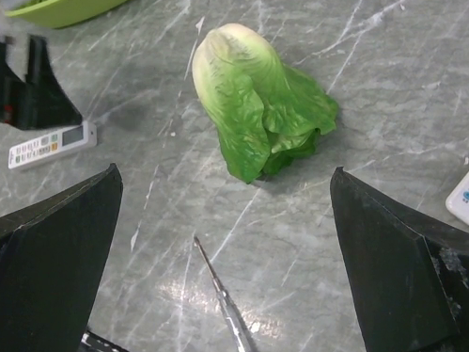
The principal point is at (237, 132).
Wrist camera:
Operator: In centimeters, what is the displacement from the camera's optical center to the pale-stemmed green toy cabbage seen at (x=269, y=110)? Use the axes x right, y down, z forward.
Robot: (2.9, -2.0, 33.6)
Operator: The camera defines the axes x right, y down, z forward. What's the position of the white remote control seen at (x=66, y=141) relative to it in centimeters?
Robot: (-24.0, 1.3, 51.8)
